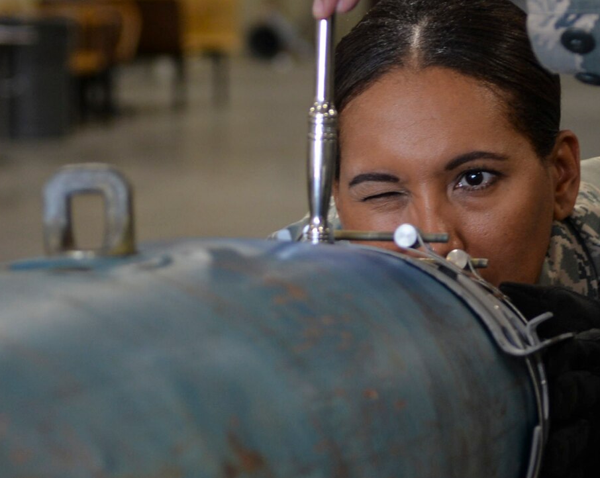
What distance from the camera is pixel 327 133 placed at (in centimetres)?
105

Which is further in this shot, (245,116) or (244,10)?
(244,10)

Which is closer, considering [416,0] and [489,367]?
[489,367]

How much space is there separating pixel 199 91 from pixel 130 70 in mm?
2945

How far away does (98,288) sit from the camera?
0.63 metres

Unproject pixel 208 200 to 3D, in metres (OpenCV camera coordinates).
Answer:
(-0.43, -0.18, 7.47)

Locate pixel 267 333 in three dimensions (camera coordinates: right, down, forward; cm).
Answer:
(-1, 4, 65)

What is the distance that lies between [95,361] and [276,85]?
15.0 m

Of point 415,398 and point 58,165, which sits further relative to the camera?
point 58,165

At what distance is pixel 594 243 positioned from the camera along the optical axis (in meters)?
1.48

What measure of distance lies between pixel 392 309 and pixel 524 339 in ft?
0.41

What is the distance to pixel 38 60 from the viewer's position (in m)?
10.3

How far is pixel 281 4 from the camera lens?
20.4 meters

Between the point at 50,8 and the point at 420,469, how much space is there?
37.7ft

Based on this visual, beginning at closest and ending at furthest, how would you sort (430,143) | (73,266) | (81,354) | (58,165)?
(81,354)
(73,266)
(430,143)
(58,165)

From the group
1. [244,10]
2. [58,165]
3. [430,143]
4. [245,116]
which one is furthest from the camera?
[244,10]

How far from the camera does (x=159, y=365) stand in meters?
0.59

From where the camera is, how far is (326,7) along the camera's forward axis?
0.97 meters

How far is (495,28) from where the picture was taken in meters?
1.44

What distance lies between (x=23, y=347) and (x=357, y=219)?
2.79ft

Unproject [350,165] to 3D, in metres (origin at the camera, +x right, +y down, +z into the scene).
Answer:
(0.04, -0.06, 1.40)

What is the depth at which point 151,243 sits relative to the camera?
79cm

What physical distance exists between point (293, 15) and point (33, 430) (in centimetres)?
2026
